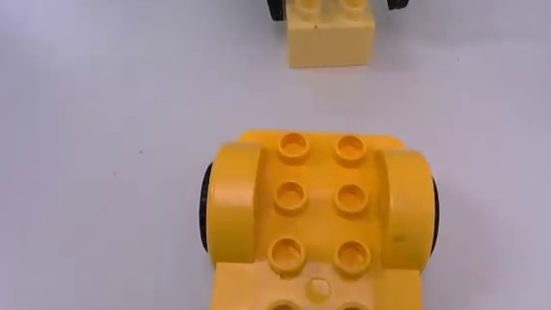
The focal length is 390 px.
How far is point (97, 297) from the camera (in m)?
0.110
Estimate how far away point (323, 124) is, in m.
0.142
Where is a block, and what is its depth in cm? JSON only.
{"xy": [330, 22], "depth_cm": 14.0}
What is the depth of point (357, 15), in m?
0.141
